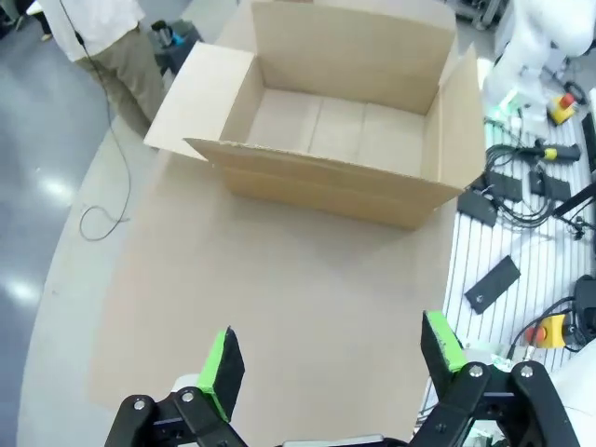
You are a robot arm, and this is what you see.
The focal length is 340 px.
Depth of the box located at (340, 130) from the viewer? Around 638 mm.
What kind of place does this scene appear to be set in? a robotics lab or workshop
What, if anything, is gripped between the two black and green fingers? nothing
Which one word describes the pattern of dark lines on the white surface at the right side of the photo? striped
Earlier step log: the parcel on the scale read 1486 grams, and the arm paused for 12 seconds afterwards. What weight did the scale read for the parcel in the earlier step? The scale read 1486 grams for the parcel.
